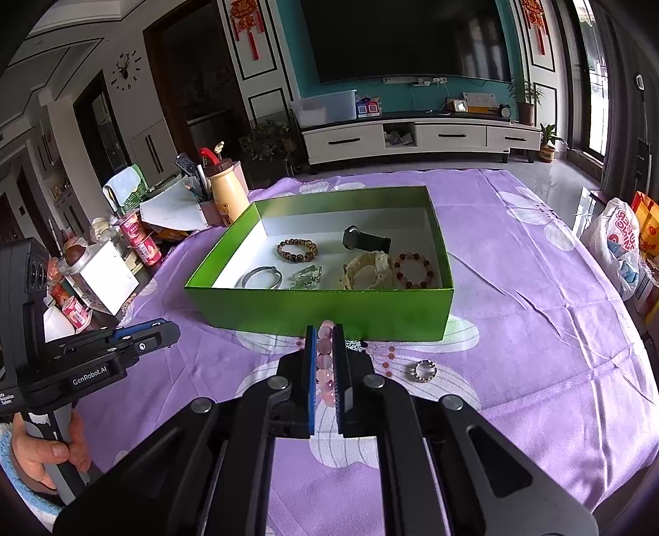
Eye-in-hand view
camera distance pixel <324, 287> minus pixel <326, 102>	-123.5 cm
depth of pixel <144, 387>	23.8 cm
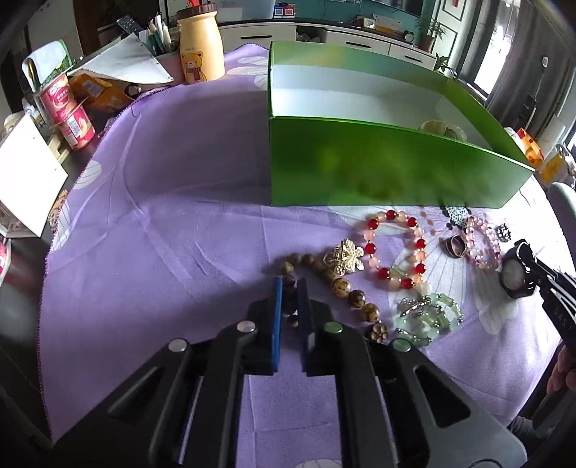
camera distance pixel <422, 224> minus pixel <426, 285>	2.9 cm
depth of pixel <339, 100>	24.6 cm
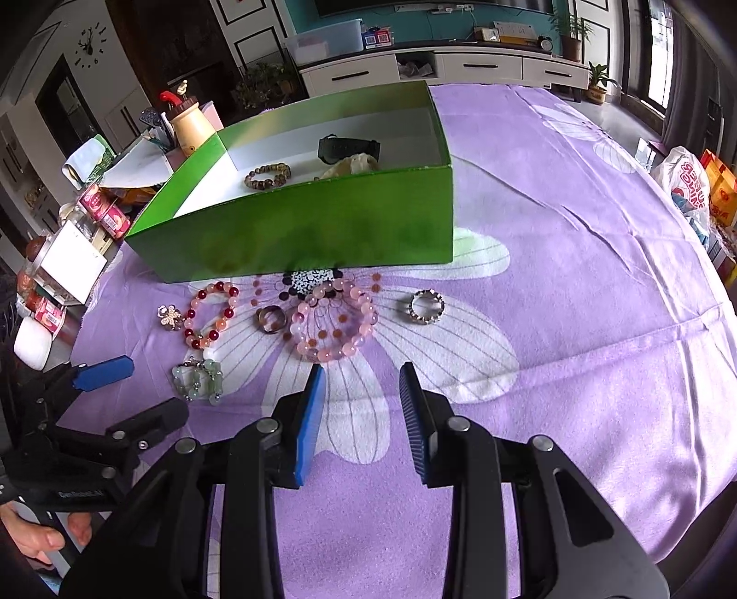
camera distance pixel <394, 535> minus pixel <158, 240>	-8.5 cm
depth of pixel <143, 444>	9.4 cm
